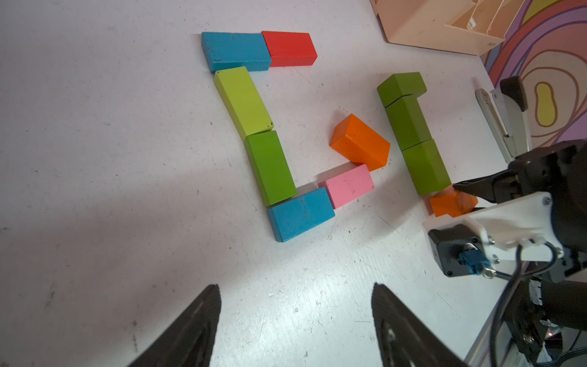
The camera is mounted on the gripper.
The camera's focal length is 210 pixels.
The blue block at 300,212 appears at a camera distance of 183 millimetres.
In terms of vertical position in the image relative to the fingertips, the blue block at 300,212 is further up.
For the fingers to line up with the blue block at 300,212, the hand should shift 5 millimetres right.
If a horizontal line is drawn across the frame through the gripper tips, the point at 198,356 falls below it.
